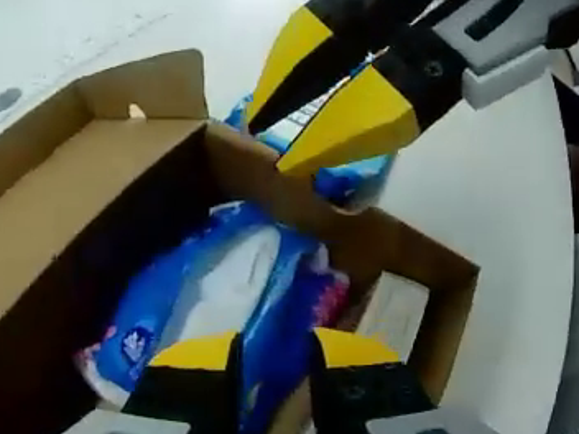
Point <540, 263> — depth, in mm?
approximately 254 mm

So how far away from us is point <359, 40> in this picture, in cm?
approximately 11.1 cm

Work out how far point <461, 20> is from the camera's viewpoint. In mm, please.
approximately 84 mm

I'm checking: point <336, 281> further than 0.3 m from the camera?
no

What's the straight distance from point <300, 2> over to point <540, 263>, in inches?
approximately 18.8 in

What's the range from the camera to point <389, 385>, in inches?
approximately 3.1 in

